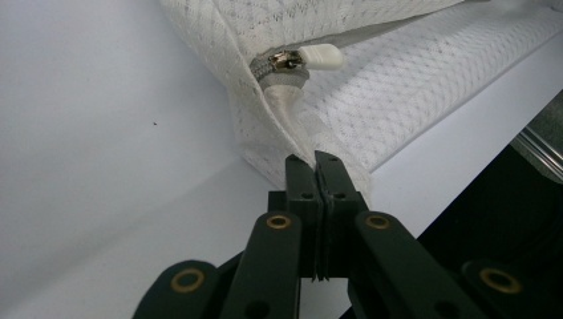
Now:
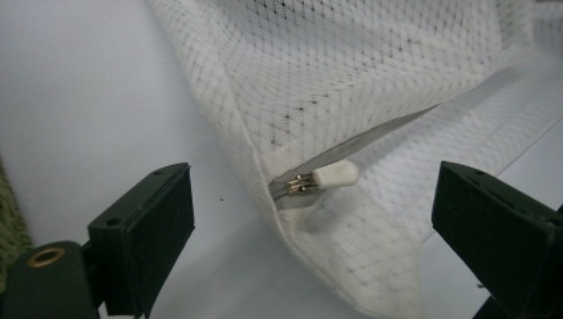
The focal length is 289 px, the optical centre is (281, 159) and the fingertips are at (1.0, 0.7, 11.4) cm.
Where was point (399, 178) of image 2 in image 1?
[351, 110]
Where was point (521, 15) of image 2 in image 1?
out of view
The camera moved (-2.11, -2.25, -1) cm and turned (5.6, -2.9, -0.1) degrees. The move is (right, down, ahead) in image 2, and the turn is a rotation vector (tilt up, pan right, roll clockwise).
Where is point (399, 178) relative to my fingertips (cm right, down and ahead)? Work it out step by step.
In image 1: (351, 110)
Lens distortion: small
Corrected for the turn = (351, 110) rotated by (-5.6, 2.9, 0.1) degrees = (366, 138)
Disparity in y = 138 - 178 = -40 px
Pixels from centre = 138 - 159 = -21 px
Depth = (focal length × move down - pixels from centre × move ahead) / disparity = (289 × (-2.25) - (-21) × (-1)) / (-40) = (-650.25 - 21) / (-40) = -671.25 / (-40) = 16.8 cm
Right of the camera = (x - centre x) × depth / focal length = (399 - 281) × 16.8 / 289 = 6.9 cm
Down from the camera = (y - centre y) × depth / focal length = (178 - 159) × 16.8 / 289 = 1.1 cm
Offset = (right, down, depth) - fingertips = (6.9, 1.1, 16.8) - (1.0, 0.7, 11.4) = (5.9, 0.4, 5.4) cm
Would the fingertips close on that exact spot? no
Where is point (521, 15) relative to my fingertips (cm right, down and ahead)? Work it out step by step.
In image 1: out of view, so can't triangulate
Estimated depth ≈ 22.9 cm
Right of the camera ≈ 19.1 cm
Down from the camera ≈ -11.6 cm
Offset = (right, down, depth) - fingertips = (19.1, -11.6, 22.9) - (1.0, 0.7, 11.4) = (18.1, -12.3, 11.5) cm
Would the fingertips close on that exact spot? no
